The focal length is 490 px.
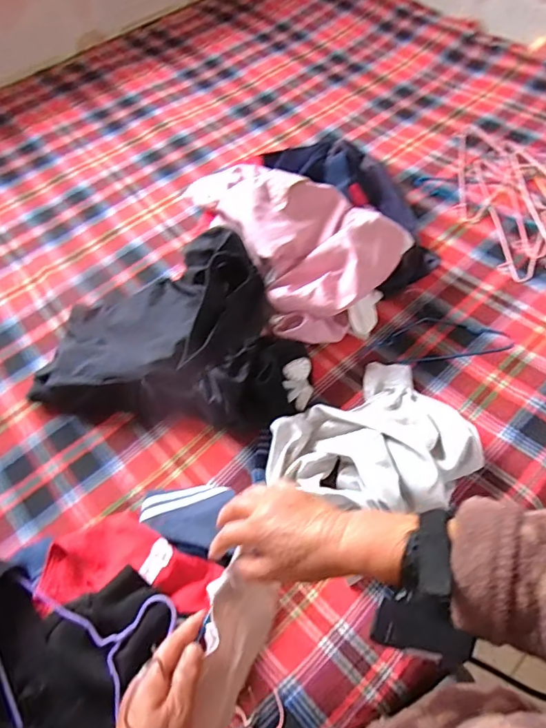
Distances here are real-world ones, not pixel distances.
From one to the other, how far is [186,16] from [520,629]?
1896mm

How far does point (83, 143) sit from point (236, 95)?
17.63 inches

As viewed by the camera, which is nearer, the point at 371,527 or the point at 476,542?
the point at 476,542

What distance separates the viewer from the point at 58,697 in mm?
578

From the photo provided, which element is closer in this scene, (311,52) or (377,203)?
(377,203)

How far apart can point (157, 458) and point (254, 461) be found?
166 mm

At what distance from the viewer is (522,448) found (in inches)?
30.39

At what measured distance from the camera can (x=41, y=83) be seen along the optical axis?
144.4 cm

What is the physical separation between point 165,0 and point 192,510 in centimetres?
180.9

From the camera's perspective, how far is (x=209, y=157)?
1.242 meters

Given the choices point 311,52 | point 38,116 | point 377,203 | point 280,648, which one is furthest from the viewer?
point 311,52

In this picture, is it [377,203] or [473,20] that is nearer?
[377,203]

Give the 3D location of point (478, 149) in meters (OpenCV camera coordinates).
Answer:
(0.505, -0.525, 1.190)

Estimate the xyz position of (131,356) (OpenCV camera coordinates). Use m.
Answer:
(-0.241, -0.014, 0.827)

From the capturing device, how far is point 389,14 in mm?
1534

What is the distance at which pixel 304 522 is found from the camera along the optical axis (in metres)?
0.404

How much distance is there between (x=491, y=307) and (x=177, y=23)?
4.643 ft

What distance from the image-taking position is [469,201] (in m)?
1.096

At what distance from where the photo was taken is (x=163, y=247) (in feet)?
3.468

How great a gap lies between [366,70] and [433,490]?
1294mm

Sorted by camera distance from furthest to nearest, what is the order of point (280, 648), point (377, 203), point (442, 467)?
point (377, 203) > point (442, 467) > point (280, 648)

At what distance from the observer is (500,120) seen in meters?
1.268

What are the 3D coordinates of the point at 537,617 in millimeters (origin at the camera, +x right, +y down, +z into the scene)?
(168, 161, 309)
